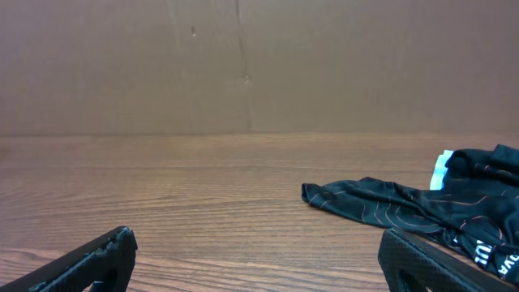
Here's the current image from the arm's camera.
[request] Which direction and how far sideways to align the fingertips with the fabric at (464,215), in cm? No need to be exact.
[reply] 25 centimeters to the right.
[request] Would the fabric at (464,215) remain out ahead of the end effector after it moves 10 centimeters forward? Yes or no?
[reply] Yes.
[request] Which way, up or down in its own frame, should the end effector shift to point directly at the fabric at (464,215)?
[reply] Down.
